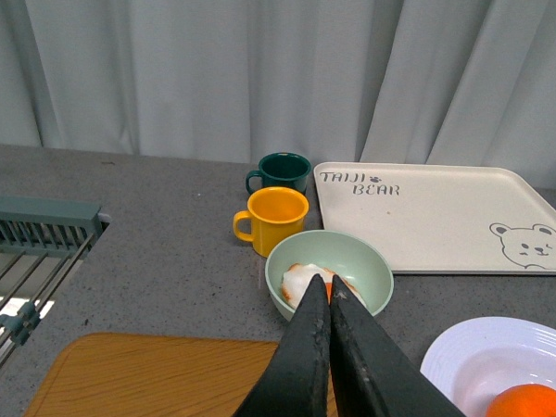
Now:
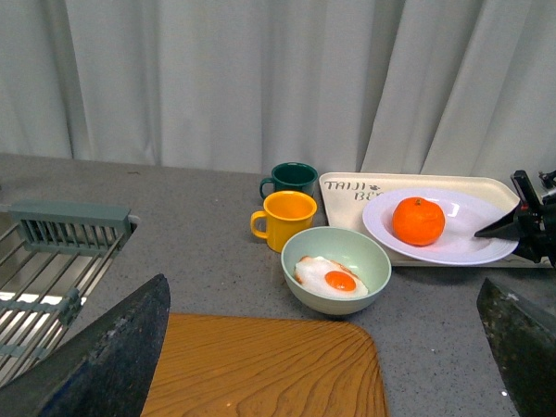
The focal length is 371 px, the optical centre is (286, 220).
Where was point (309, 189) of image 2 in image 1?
[301, 184]
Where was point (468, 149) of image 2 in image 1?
[480, 137]
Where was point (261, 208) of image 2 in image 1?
[246, 208]
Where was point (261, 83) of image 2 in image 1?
[248, 62]
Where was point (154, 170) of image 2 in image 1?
[131, 160]
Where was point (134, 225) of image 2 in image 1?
[106, 224]
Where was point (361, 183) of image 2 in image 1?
[361, 175]
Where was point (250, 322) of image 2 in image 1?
[229, 346]
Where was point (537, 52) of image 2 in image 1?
out of view
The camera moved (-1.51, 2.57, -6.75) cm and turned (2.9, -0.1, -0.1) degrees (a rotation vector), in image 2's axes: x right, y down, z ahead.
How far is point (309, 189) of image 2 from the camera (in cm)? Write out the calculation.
Same point in image 1: (301, 184)
Lens distortion: small
With the camera's turn undone = (301, 184) rotated by (-2.9, 0.1, 0.1) degrees = (302, 203)
Shift in y = 203 - 189 = 14 px
Pixels from centre = 203 - 220 = -17 px
Depth = (focal length * move down - pixels from centre * move ahead) / shift = (371 * 2.57 - (-17) * (-6.75)) / 14 = (953.47 - 114.75) / 14 = 838.72 / 14 = 59.9 cm
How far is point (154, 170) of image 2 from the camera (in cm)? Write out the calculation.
Same point in image 1: (131, 160)
Lens distortion: small
With the camera's turn undone = (131, 160) rotated by (-2.9, 0.1, 0.1) degrees = (133, 179)
Shift in x = 133 - 154 = -21 px
Pixels from centre = 133 - 286 = -153 px
Depth = (focal length * move right - pixels from centre * move ahead) / shift = (371 * (-1.51) - (-153) * (-6.75)) / (-21) = (-560.21 - 1032.75) / (-21) = -1592.96 / (-21) = 75.9 cm
